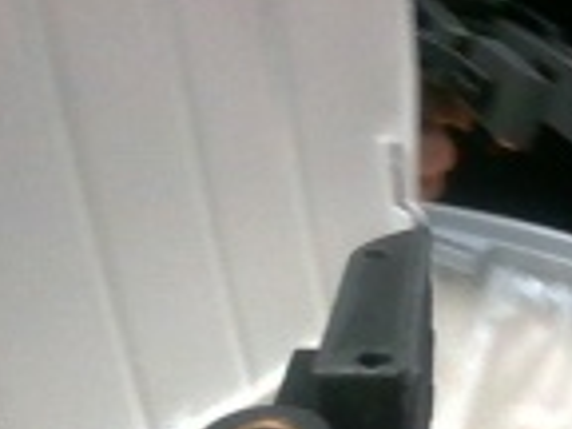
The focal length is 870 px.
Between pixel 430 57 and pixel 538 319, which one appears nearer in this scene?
pixel 538 319

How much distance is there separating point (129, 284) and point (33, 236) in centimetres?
2.7

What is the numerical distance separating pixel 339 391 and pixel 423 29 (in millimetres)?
246

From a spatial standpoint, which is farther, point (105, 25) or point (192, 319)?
point (192, 319)

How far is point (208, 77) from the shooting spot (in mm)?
230

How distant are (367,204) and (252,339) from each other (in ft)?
0.180

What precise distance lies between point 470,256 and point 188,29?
0.112 meters

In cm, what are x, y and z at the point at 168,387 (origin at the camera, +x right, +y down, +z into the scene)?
(-3.0, 4.7, 23.9)

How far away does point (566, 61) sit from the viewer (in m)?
0.304

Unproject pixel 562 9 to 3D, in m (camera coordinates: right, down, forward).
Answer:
(0.454, -0.337, 1.382)

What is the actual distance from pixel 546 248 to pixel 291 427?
202 mm

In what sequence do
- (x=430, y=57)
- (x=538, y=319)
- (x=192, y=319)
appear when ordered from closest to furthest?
(x=192, y=319) < (x=538, y=319) < (x=430, y=57)

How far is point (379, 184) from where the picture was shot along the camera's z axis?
27.0 cm

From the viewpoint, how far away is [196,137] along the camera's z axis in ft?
0.758

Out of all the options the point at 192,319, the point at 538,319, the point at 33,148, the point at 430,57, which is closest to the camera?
the point at 33,148

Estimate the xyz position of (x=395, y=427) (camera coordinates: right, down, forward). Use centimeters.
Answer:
(1.0, 1.9, 7.4)

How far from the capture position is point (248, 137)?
0.787 ft

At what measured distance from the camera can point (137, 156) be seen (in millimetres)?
222

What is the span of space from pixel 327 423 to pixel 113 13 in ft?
0.521

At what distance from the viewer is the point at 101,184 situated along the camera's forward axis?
0.717 ft

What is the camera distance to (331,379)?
2.98 inches

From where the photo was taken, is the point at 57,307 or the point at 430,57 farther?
the point at 430,57

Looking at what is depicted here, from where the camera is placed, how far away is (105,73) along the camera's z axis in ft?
0.700
